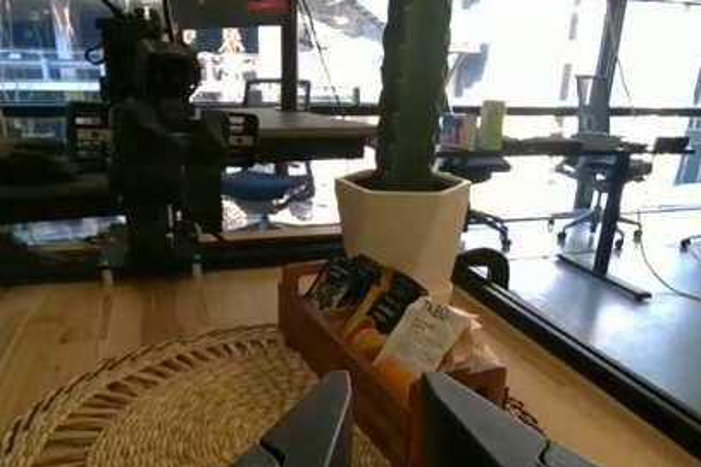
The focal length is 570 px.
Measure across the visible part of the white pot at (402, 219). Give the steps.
Physical size: about 13.6 cm
Edges: (340, 217), (460, 241)
Apparent size = sqrt((460 - 340)^2 + (241 - 217)^2) = 122 px
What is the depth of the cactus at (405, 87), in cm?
58.0
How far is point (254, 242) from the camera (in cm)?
76.9
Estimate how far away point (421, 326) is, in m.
0.378
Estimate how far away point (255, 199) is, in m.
2.904
